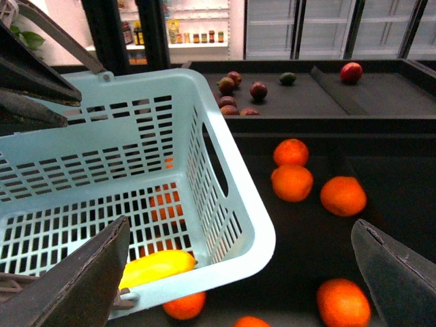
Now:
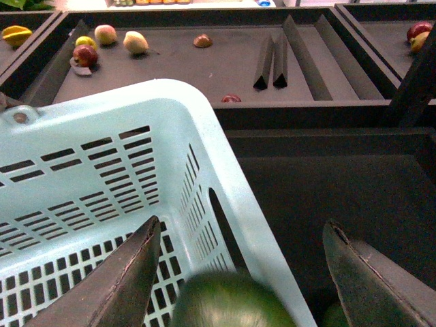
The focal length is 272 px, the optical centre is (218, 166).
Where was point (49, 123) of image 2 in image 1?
[118, 83]
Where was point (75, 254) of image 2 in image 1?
[110, 196]
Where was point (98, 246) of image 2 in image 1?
[126, 193]
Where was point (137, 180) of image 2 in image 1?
[160, 139]
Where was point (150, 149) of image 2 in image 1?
[171, 114]
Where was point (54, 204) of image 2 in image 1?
[107, 147]
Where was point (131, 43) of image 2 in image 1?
hidden
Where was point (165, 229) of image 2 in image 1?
[175, 188]
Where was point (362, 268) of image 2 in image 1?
on the gripper
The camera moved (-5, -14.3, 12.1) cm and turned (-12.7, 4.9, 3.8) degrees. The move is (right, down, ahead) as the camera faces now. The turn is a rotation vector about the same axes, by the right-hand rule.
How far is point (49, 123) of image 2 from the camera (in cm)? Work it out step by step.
In image 1: (118, 83)
Lens distortion: small
Corrected for the turn = (118, 83) rotated by (12.7, -4.9, -3.8) degrees = (71, 15)
Parallax in y = 15 - 123 = -108 px
Pixels from centre = 15 - 166 = -151 px
Depth = (focal length · move down - pixels from centre · move ahead) / parallax = (272 · (-14.3) - (-151) · 12.1) / (-108) = (-3889.6 - (-1827.1)) / (-108) = -2062.5 / (-108) = 19.1 cm
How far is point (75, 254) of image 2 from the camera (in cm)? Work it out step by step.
In image 1: (110, 196)
Lens distortion: small
Corrected for the turn = (110, 196) rotated by (12.7, -4.9, -3.8) degrees = (83, 144)
Parallax in y = 144 - 254 = -110 px
Pixels from centre = 144 - 166 = -22 px
Depth = (focal length · move down - pixels from centre · move ahead) / parallax = (272 · (-14.3) - (-22) · 12.1) / (-110) = (-3889.6 - (-266.2)) / (-110) = -3623.4 / (-110) = 32.9 cm
